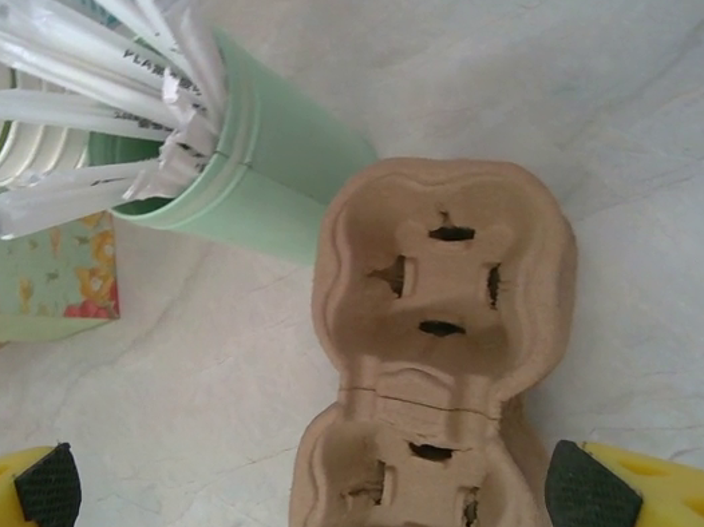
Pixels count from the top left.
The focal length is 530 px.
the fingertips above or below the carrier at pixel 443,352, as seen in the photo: below
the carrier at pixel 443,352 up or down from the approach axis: down
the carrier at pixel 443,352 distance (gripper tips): 15.9 cm
